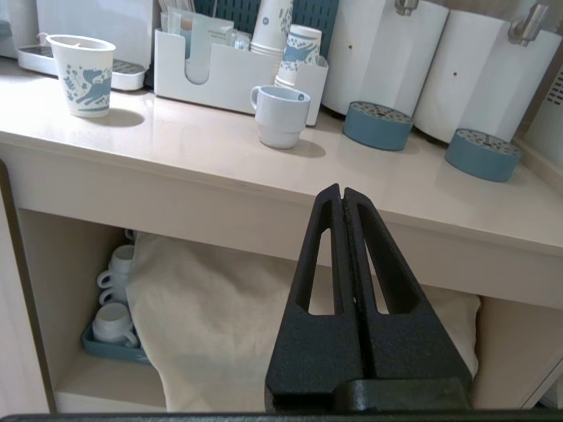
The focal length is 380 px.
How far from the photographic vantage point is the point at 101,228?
0.760 metres

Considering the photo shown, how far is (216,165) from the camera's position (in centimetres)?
47.4

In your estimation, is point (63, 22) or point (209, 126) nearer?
point (209, 126)

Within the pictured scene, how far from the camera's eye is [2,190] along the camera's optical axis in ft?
1.576

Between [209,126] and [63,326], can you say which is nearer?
[209,126]

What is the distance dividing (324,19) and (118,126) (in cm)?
44.0

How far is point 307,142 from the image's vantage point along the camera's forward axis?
2.002 ft

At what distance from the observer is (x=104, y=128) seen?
0.509 meters

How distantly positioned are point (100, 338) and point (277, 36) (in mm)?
665

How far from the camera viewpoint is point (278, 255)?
1.674ft

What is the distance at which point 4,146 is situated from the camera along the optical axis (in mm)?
465

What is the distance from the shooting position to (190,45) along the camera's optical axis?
616mm

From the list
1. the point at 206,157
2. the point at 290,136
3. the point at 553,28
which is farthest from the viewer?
the point at 553,28

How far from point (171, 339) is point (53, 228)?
28.6 centimetres

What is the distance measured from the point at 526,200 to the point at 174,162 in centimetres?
53.3

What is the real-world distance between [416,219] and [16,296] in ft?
1.861

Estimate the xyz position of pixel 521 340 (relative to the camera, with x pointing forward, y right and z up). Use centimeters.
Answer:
(65.3, 43.4, -23.4)

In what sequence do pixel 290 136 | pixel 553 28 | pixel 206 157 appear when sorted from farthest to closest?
pixel 553 28
pixel 290 136
pixel 206 157

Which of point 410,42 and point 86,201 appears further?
point 410,42

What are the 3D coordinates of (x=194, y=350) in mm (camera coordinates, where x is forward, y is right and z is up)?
(731, -163, -265)

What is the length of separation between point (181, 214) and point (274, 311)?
1.029 feet

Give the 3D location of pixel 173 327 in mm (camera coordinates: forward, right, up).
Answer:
(727, -201, -218)

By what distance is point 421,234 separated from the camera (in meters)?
0.469
